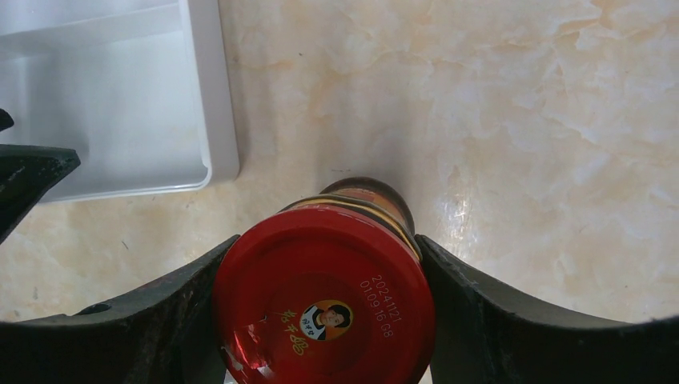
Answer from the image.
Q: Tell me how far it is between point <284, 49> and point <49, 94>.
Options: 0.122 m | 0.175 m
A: 0.175 m
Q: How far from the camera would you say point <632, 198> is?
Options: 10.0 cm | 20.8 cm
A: 20.8 cm
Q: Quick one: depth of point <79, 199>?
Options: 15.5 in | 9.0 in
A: 9.0 in
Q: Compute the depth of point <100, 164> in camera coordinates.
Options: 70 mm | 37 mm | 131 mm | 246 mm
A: 246 mm
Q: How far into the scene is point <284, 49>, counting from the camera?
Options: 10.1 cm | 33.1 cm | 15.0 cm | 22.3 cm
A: 22.3 cm
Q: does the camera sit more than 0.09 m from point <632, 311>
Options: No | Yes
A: Yes
